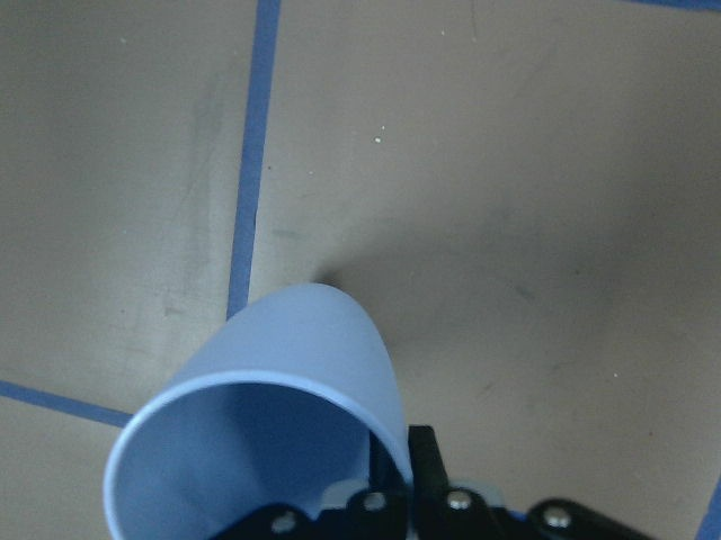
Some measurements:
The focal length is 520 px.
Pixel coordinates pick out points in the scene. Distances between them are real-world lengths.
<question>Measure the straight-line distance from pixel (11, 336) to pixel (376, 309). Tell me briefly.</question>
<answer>The 3D distance between pixel (11, 336) and pixel (376, 309) comes to 20.1 centimetres.</answer>
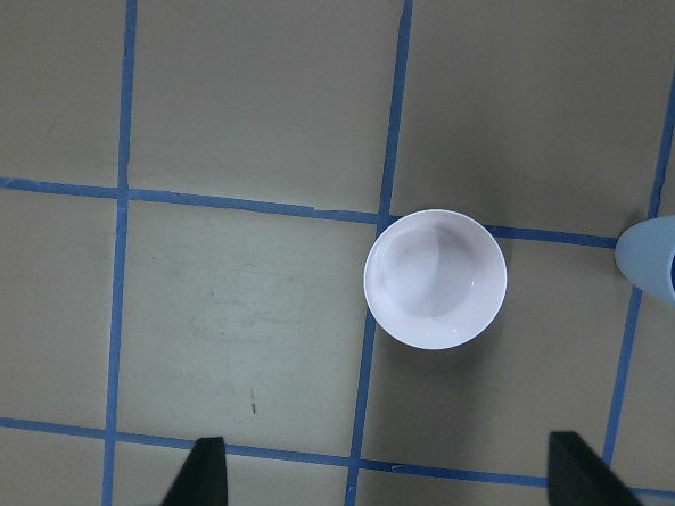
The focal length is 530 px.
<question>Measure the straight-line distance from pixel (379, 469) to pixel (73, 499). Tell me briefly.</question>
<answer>The 3D distance between pixel (379, 469) and pixel (73, 499) comes to 30.8 centimetres.</answer>
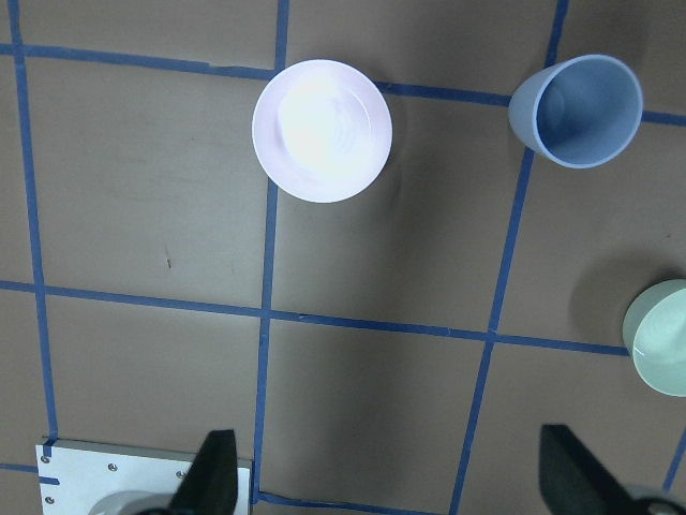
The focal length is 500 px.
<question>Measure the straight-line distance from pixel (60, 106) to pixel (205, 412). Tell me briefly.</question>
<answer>The 3D distance between pixel (60, 106) and pixel (205, 412) comes to 35.1 centimetres.</answer>
